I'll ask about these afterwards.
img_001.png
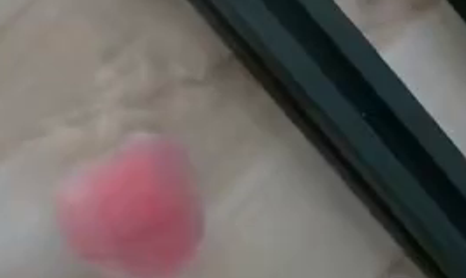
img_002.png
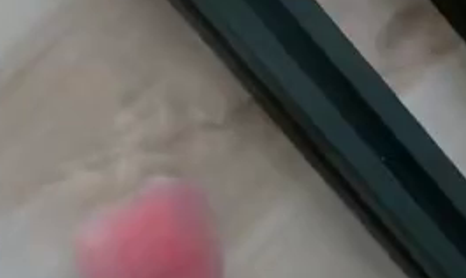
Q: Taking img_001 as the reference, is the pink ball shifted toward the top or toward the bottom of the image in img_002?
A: Toward the bottom
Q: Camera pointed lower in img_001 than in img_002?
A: Yes
